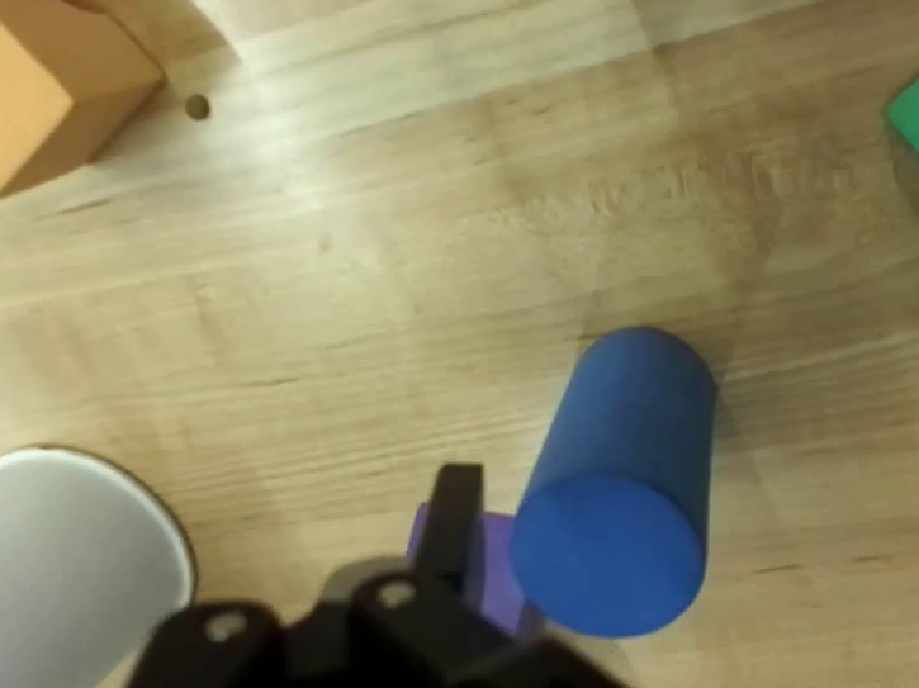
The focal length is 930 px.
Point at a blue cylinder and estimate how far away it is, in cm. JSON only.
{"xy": [611, 521], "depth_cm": 16.8}
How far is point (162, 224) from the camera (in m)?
0.25
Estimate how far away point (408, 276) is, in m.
0.24
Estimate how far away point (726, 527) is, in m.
0.26
